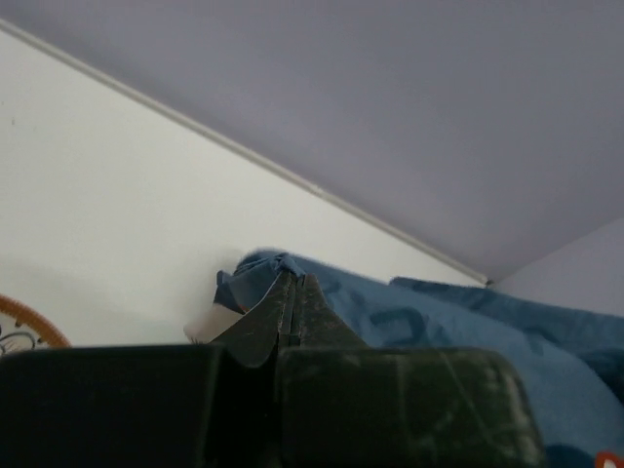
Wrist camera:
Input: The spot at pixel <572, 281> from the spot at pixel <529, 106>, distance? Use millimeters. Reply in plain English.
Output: Taking depth into account, the spot at pixel <572, 281> and the spot at pixel <529, 106> are 421 mm apart.
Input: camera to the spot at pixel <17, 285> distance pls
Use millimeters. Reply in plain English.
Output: In this image, the depth of the spot at pixel <17, 285> is roughly 321 mm.
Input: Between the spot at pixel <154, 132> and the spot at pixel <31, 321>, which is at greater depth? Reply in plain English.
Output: Of the spot at pixel <154, 132> and the spot at pixel <31, 321>, the more distant from the viewpoint is the spot at pixel <154, 132>.
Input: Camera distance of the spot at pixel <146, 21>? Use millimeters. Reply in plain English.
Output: From the lens, the spot at pixel <146, 21> is about 490 mm away.
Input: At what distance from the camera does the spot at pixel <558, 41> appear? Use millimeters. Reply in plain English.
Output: The spot at pixel <558, 41> appears at a camera distance of 513 mm.
